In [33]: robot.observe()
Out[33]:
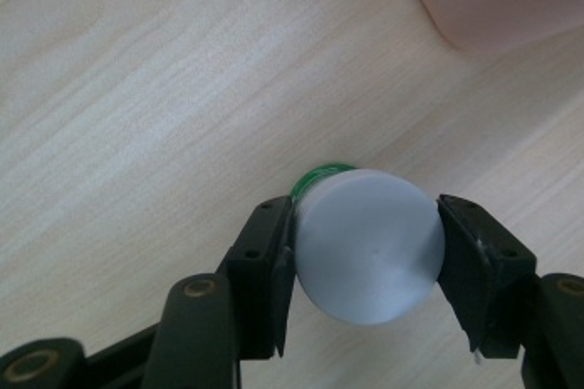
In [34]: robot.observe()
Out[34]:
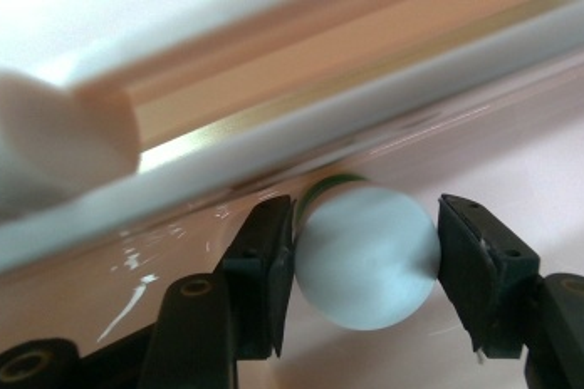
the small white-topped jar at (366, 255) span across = 3.7 centimetres
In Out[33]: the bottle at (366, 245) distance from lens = 9.2 centimetres
